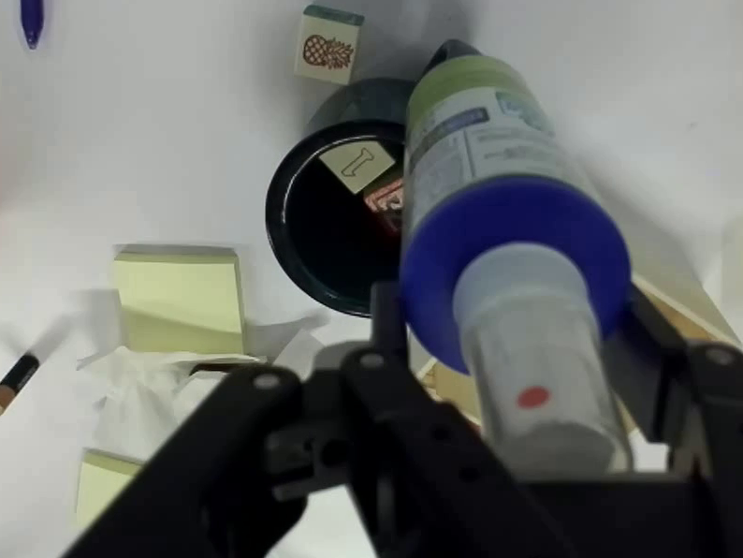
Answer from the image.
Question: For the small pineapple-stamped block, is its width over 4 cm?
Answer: no

